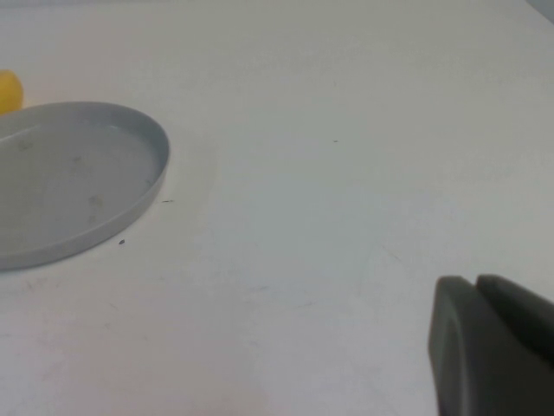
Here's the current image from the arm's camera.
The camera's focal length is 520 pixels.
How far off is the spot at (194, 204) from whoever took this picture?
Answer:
0.363 m.
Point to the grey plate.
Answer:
(70, 182)
